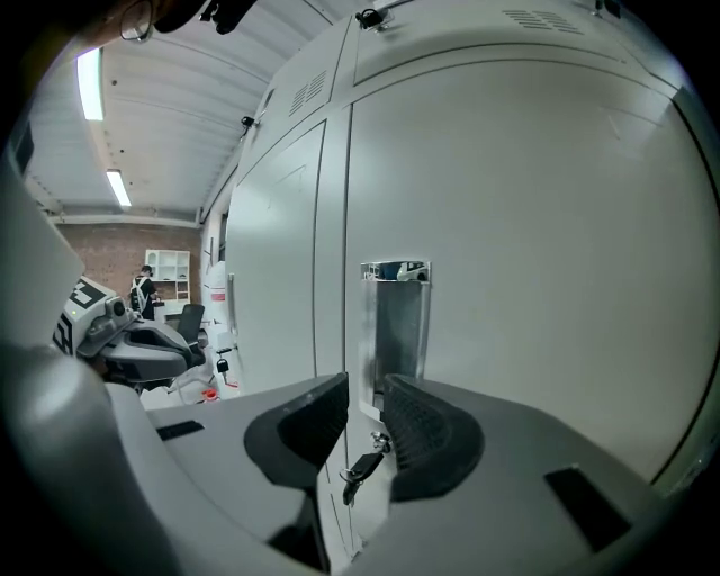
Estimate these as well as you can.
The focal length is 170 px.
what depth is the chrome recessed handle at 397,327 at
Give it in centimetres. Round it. About 10 cm
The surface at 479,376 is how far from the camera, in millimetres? About 72 mm
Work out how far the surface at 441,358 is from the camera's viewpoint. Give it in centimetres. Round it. About 8 cm
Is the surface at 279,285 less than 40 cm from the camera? Yes
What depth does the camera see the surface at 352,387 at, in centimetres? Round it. About 12 cm
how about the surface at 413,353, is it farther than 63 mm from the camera Yes
